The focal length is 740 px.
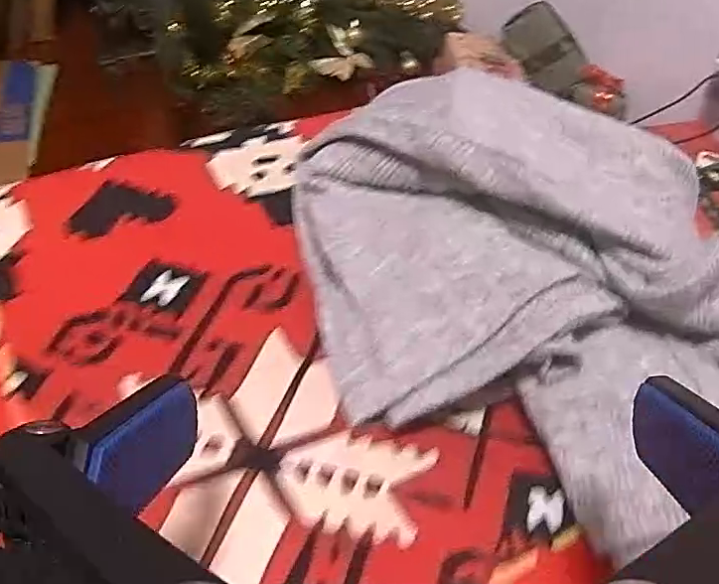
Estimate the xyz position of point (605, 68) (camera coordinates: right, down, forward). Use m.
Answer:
(0.418, -0.378, 1.171)

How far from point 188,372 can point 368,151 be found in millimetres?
99

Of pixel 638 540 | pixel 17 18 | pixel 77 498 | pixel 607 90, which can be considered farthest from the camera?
pixel 17 18

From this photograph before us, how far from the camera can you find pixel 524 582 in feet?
0.612

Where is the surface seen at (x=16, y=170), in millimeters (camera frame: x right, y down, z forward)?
(-525, -172, 1030)

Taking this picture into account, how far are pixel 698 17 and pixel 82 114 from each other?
39.62 inches

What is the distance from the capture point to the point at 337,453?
8.34 inches

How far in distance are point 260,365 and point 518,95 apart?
0.424 feet

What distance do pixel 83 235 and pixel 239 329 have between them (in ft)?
0.242

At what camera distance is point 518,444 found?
8.66 inches

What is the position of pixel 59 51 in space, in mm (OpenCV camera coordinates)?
(-594, -452, 1303)

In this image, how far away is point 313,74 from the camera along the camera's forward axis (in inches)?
51.21

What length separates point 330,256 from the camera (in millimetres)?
245

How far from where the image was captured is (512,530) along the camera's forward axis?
198 mm

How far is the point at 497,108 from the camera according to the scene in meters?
0.247

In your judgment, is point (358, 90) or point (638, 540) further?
point (358, 90)

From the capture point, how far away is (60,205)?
271 millimetres

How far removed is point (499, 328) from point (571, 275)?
2.8 cm

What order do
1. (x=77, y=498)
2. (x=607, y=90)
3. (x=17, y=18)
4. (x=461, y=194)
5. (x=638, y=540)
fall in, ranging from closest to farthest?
1. (x=77, y=498)
2. (x=638, y=540)
3. (x=461, y=194)
4. (x=607, y=90)
5. (x=17, y=18)

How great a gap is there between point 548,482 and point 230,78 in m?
1.133

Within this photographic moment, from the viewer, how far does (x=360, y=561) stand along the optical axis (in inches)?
7.39

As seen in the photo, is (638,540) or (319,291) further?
(319,291)

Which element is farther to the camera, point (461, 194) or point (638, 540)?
point (461, 194)
